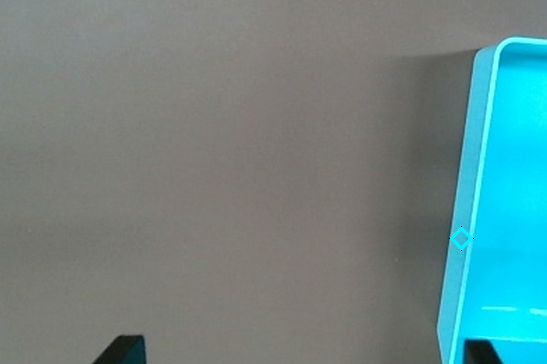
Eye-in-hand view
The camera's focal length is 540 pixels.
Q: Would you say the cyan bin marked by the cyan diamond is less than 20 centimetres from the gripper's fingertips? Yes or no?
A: no
